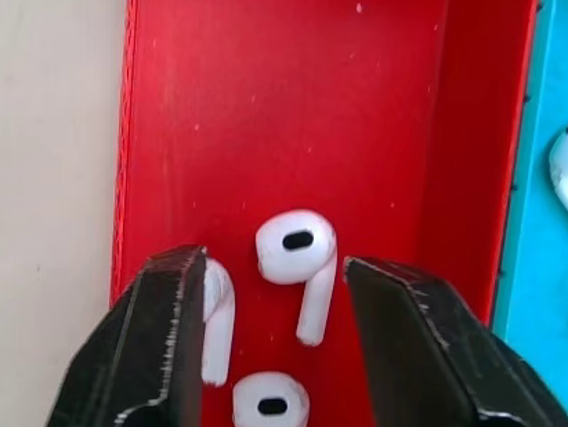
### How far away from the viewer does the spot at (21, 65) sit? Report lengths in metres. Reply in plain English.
The depth is 0.123 m.

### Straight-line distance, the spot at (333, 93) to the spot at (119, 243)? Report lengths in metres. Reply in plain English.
~0.067 m

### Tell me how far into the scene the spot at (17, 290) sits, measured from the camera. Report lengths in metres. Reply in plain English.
Somewhere near 0.127 m.

